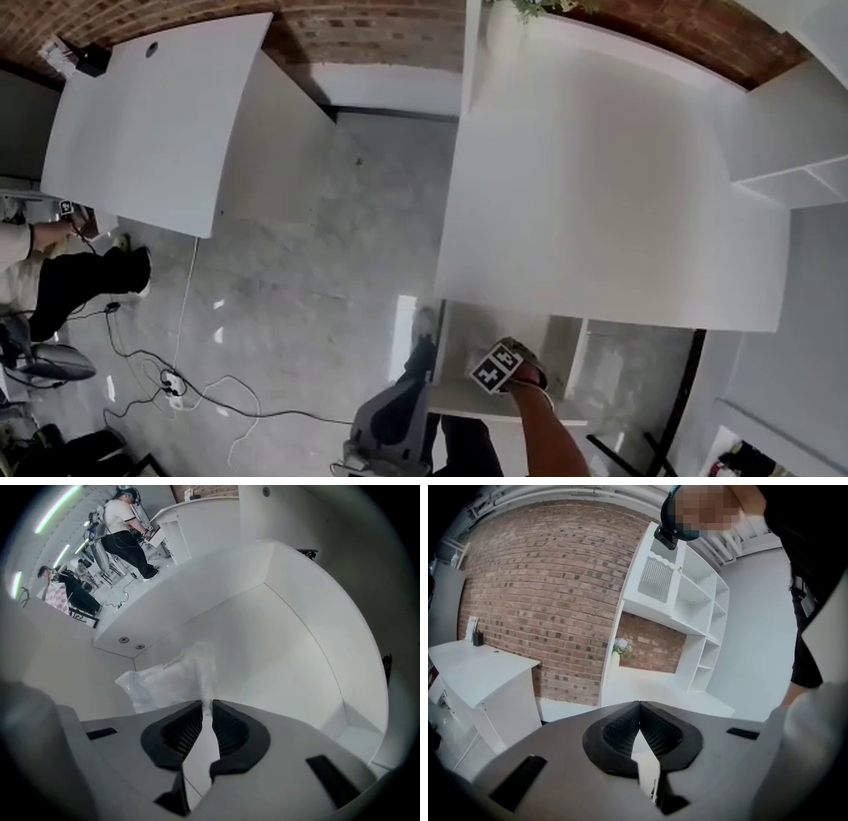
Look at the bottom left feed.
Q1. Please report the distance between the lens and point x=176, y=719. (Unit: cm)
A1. roughly 6.3cm

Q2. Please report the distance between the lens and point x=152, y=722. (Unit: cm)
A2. roughly 5.5cm

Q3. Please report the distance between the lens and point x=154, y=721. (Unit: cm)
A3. roughly 5.6cm

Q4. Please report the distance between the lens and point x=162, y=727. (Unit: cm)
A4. roughly 5.3cm

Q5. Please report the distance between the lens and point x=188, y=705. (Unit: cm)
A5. roughly 8.9cm

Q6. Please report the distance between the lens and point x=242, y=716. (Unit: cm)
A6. roughly 6.6cm

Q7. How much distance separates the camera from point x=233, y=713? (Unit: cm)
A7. roughly 7.2cm

